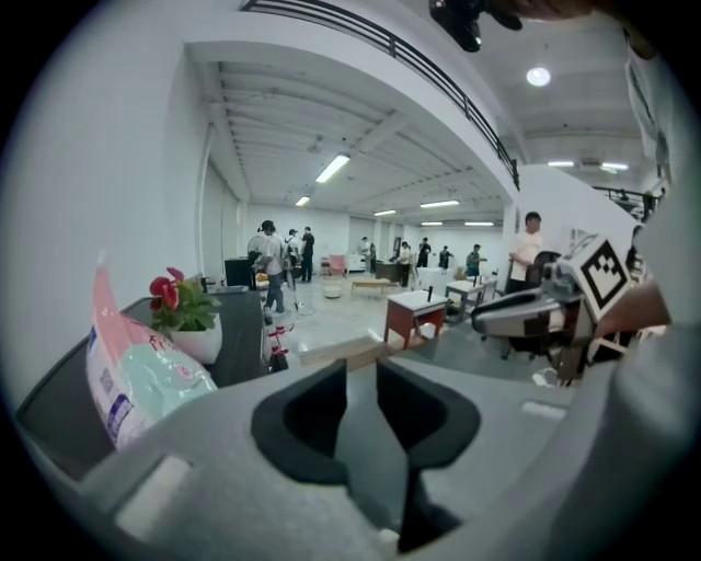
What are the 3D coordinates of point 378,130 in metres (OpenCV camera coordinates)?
(0.273, -1.806, 1.621)

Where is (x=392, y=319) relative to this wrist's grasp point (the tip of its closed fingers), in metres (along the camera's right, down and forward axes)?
(0.387, 0.398, 1.619)

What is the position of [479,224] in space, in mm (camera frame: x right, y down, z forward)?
(4282, -1871, 4819)

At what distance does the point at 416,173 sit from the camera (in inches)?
110.79

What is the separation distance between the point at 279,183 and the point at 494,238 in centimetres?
695.1

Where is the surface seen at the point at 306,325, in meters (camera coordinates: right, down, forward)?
(-0.750, 0.727, 2.366)

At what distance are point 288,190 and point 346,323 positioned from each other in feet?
13.228

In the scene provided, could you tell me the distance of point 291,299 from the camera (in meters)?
3.394

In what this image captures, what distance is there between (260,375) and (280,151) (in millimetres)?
3243

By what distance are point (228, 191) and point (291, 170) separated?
1.522 metres

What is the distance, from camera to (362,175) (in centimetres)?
324.1

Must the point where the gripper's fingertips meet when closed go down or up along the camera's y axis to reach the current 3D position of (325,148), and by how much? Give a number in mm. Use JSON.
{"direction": "up", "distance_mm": 2107}

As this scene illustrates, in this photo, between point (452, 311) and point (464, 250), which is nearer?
point (452, 311)

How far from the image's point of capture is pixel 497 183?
2.069m

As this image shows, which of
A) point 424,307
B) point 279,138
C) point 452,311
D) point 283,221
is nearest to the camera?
point 424,307

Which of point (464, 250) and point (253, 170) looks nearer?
point (253, 170)

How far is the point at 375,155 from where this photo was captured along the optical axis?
2.332m

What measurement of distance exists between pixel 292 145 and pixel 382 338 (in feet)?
10.534

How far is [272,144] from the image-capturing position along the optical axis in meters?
1.986

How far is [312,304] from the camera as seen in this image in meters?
3.250

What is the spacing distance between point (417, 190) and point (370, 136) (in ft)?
6.589

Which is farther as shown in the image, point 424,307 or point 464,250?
point 464,250

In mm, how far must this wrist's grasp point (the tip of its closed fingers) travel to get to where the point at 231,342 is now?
297

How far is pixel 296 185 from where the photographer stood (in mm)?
3868

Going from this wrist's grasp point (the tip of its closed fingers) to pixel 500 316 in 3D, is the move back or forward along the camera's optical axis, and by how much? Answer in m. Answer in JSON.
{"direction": "forward", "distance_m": 0.040}

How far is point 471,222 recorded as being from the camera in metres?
4.887

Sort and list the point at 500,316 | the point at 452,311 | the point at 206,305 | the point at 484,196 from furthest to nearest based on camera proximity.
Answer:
the point at 484,196 > the point at 452,311 > the point at 206,305 > the point at 500,316
